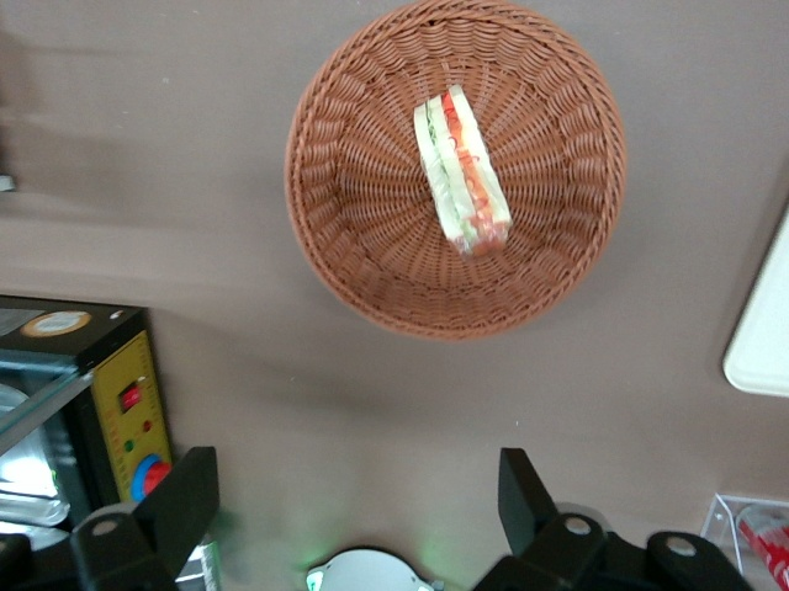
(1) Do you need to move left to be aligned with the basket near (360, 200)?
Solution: yes
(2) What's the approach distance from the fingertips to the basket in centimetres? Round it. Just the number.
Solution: 33
